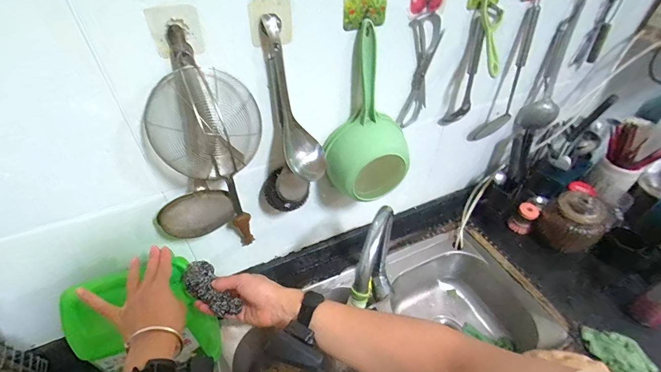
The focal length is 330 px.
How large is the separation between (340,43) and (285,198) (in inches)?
11.09

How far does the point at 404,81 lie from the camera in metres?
0.626

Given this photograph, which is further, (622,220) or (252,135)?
(622,220)

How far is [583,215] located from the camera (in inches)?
31.68

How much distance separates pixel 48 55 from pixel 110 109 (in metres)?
0.080

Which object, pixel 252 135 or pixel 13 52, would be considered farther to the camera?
pixel 252 135

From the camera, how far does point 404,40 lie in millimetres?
573

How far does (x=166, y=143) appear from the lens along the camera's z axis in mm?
454

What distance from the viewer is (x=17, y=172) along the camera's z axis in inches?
17.87

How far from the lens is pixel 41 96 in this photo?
414mm

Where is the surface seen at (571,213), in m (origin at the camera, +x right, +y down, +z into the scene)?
(0.611, 0.069, 0.820)

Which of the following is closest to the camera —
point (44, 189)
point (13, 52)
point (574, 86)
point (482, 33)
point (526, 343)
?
point (13, 52)

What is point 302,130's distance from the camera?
0.544 metres

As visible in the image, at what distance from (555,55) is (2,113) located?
1.019 meters

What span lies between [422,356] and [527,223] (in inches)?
28.24

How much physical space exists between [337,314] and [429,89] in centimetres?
54.5

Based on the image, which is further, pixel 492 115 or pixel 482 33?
pixel 492 115

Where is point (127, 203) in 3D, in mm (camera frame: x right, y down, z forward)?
(-327, 29, 530)

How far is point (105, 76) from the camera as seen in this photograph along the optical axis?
413 millimetres

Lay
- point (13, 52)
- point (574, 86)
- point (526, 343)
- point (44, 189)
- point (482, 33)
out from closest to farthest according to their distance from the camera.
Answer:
point (13, 52)
point (44, 189)
point (482, 33)
point (526, 343)
point (574, 86)

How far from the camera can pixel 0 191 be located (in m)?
0.456

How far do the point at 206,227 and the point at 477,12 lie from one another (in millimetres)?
613

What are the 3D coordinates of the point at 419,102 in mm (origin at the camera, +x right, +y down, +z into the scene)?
(178, -166, 659)
